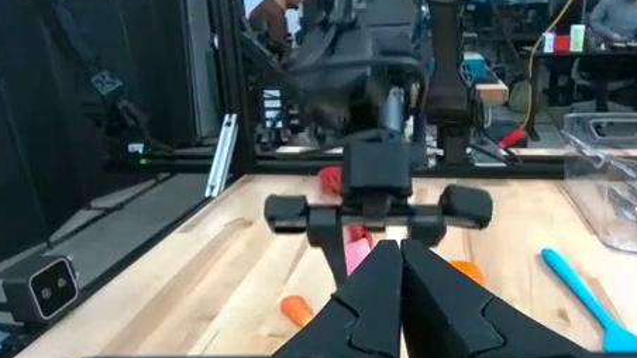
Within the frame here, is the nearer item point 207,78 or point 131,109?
point 131,109

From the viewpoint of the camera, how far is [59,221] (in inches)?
103.60

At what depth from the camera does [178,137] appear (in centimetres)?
375.4

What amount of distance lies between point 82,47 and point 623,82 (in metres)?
3.99

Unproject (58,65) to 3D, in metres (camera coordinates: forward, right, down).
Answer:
(2.604, -1.386, -0.608)

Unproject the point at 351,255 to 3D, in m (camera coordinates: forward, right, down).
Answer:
(0.368, 0.028, 0.062)

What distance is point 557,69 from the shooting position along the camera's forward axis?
3538mm

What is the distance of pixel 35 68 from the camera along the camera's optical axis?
97.44 inches

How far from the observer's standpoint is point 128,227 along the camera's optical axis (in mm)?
2561

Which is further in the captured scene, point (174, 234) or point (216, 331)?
point (174, 234)

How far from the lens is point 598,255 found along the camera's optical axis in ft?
1.51

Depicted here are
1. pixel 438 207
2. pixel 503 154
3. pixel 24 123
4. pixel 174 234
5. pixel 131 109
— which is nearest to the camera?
pixel 438 207

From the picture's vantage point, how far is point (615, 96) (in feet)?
11.58

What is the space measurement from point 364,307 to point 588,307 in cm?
39.2

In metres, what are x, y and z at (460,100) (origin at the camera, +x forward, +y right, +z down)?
(0.669, 0.212, -0.117)

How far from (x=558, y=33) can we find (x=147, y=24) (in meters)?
3.15

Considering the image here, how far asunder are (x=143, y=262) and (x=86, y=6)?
9.482 feet

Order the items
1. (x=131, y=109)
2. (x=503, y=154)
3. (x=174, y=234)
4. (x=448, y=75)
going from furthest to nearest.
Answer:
(x=131, y=109)
(x=503, y=154)
(x=448, y=75)
(x=174, y=234)

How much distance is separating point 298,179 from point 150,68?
9.977ft

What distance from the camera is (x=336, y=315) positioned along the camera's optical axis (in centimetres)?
6.8

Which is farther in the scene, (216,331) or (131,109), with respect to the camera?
(131,109)

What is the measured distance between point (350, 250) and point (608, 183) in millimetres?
448

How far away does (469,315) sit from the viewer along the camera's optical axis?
0.07 m
